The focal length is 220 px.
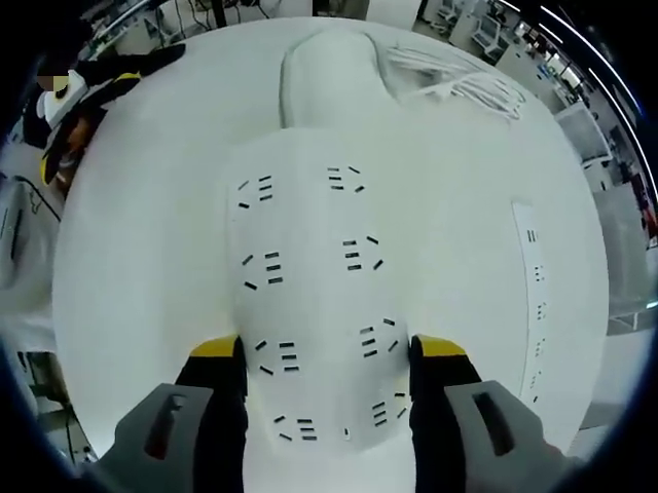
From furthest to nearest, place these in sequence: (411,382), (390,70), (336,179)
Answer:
(390,70) → (336,179) → (411,382)

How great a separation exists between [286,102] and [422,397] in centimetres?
24.4

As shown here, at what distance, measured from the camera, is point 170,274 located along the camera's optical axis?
5.20 inches

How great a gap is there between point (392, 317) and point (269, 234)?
0.254ft

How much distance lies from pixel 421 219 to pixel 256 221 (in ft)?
0.38

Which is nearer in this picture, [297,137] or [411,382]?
[411,382]

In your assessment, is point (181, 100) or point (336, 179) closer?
point (336, 179)

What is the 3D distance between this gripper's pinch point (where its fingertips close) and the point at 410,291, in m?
0.05

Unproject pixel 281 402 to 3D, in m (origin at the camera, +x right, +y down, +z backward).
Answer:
(-0.023, 0.078, -0.086)

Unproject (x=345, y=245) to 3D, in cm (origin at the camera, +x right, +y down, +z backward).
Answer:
(0.9, 0.0, -11.1)

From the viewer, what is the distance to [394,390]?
0.307 feet

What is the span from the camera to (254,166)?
0.13 m

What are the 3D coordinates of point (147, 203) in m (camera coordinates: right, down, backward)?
(-0.162, -0.038, -0.143)

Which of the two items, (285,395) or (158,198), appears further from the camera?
(158,198)

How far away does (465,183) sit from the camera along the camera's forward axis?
6.63 inches

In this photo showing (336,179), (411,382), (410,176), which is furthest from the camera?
(410,176)

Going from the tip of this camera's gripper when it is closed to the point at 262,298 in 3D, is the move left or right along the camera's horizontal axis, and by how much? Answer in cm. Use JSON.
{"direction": "left", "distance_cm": 4.3}

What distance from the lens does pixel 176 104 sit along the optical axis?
17.4 cm

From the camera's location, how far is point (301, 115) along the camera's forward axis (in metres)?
0.17

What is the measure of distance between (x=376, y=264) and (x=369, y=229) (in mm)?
21

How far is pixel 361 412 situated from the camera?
0.286ft

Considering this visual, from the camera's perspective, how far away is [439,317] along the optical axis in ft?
0.45

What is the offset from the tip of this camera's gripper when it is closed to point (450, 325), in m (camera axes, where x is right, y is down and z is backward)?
(0.081, 0.004, -0.008)

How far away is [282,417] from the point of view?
8.5 cm

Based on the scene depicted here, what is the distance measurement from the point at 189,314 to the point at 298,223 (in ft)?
0.34

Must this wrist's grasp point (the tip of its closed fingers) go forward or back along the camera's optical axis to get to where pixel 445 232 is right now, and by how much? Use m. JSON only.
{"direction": "forward", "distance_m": 0.026}

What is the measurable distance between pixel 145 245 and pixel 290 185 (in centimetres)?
13.7
